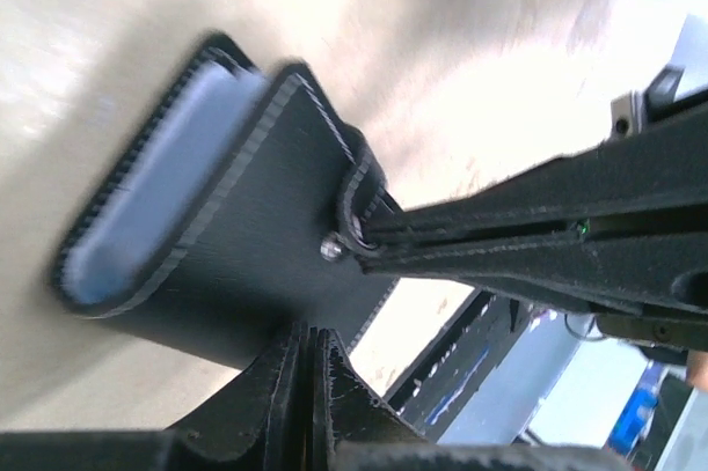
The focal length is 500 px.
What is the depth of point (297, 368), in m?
0.105
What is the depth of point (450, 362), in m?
0.377
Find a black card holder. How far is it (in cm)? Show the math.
Pixel: (235, 277)
Edge pixels: (171, 346), (332, 108)
Size in pixels = sqrt((332 - 171)**2 + (346 - 108)**2) = 287 px
True size ~ 7.0 cm
Depth = focal length * true size / size in pixels = 500 * 7.0 / 287 = 12.2 cm
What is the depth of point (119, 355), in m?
0.139
